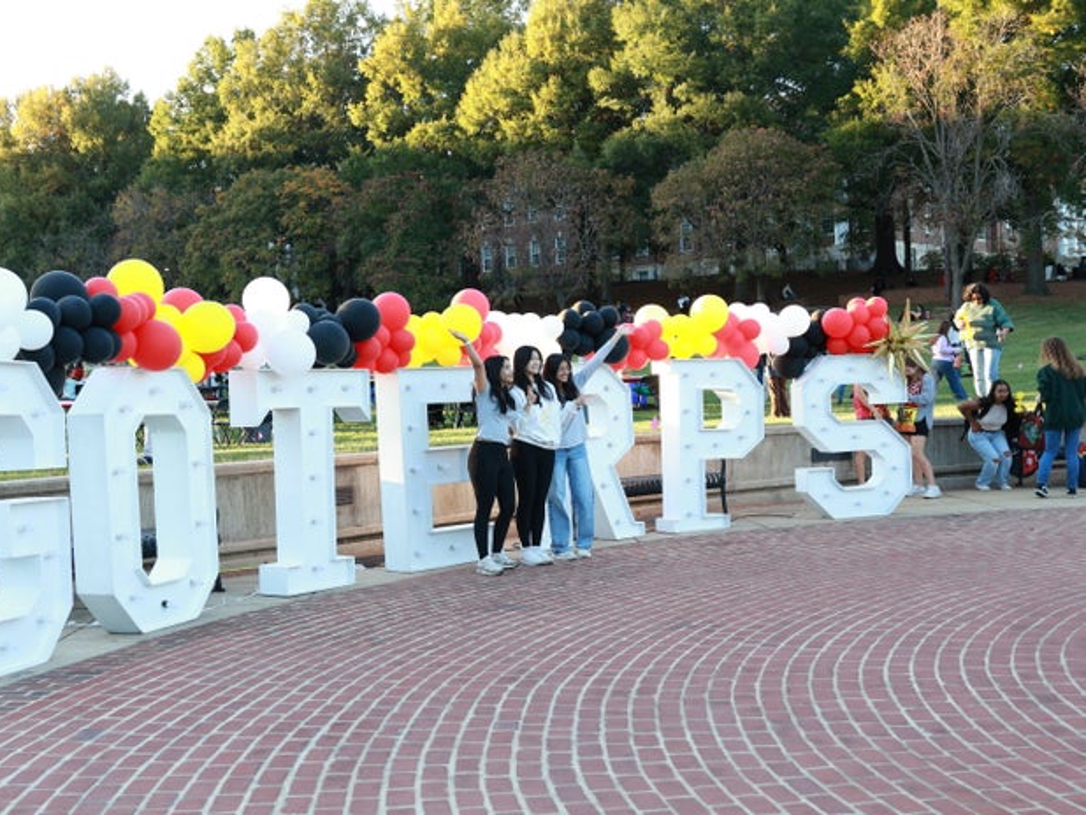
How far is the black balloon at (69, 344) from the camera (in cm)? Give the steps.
Edges: (66, 326), (66, 364)
Actual span ~ 25.9 cm
Apparent span = 364 - 326 = 38 px
Focal length ~ 1320 px
Distance = focal length * actual span / apparent span = 1320 * 25.9 / 38 = 899.7 cm
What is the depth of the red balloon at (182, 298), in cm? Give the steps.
Edges: (162, 300), (203, 300)
Actual span ~ 31.7 cm
Apparent span = 203 - 162 = 41 px
Distance = focal length * actual span / apparent span = 1320 * 31.7 / 41 = 1020.6 cm
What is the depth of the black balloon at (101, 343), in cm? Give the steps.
Edges: (83, 345), (120, 345)
Actual span ~ 25.0 cm
Apparent span = 120 - 83 = 37 px
Distance = focal length * actual span / apparent span = 1320 * 25.0 / 37 = 891.9 cm
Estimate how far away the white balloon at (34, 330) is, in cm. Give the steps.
Edges: (32, 309), (32, 351)
Actual span ~ 27.8 cm
Apparent span = 351 - 309 = 42 px
Distance = focal length * actual span / apparent span = 1320 * 27.8 / 42 = 873.7 cm
